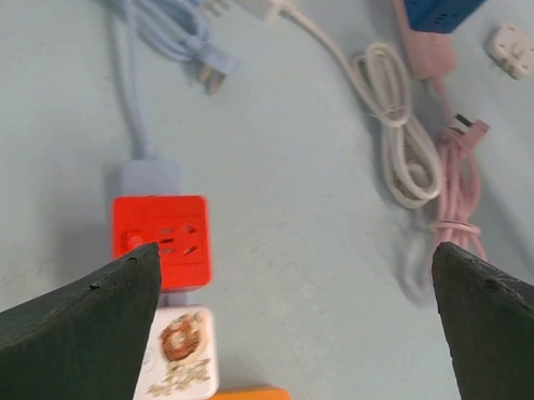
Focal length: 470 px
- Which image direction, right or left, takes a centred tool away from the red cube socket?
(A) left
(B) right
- B
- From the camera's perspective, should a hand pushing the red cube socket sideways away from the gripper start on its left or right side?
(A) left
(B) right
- B
